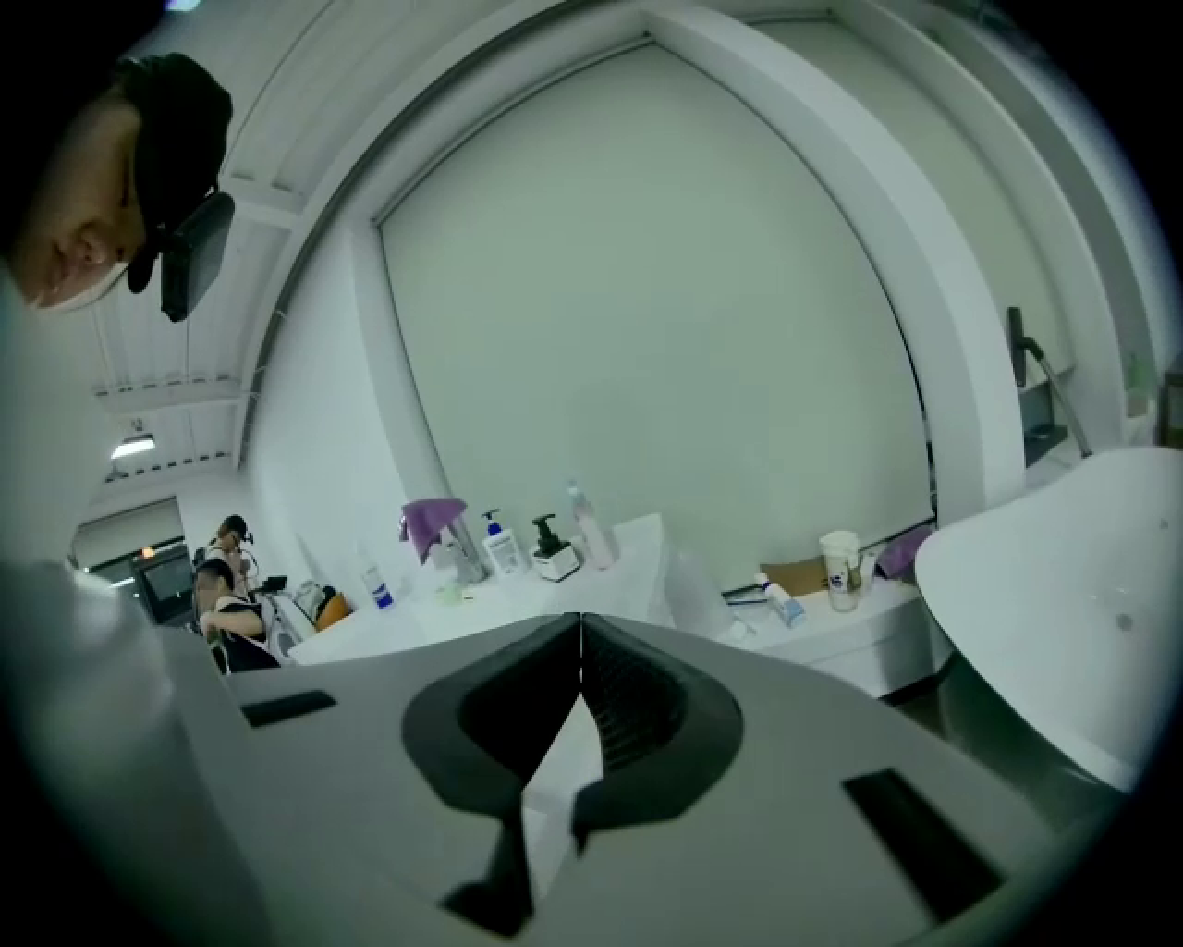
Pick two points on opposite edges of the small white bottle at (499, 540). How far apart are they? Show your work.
True size: about 16.1 cm
Endpoints: (486, 512), (514, 574)
Size in the image = sqrt((514 - 486)^2 + (574 - 512)^2) = 68 px
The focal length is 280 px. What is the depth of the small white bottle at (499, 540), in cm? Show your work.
Distance = focal length * true size / size in the image = 280 * 16.1 / 68 = 66.3 cm
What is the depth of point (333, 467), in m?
1.046
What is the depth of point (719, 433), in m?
0.667
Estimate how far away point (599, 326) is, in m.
0.710
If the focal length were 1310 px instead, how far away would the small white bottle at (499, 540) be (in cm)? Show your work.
Distance = focal length * true size / size in the image = 1310 * 16.1 / 68 = 310.2 cm
